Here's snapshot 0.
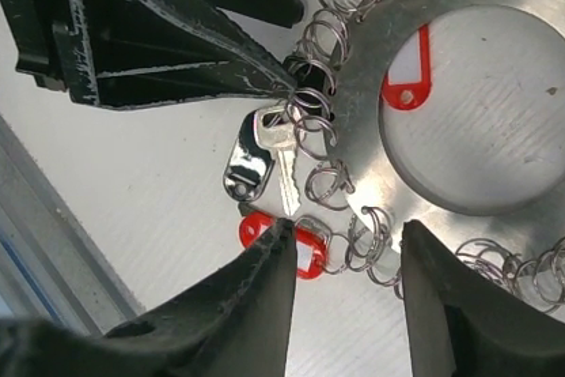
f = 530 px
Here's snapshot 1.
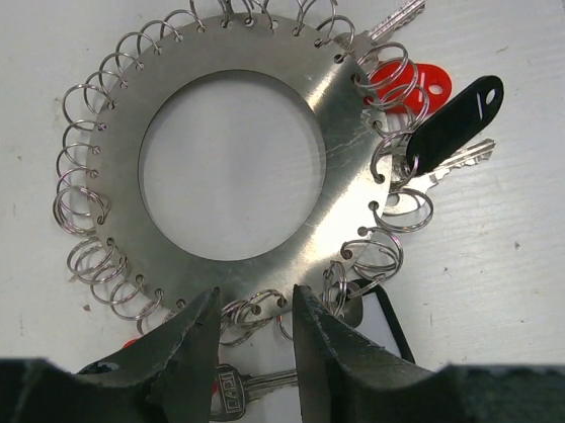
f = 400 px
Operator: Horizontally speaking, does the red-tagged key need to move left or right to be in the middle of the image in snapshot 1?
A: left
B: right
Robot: A
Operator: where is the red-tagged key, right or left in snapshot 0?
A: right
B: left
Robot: A
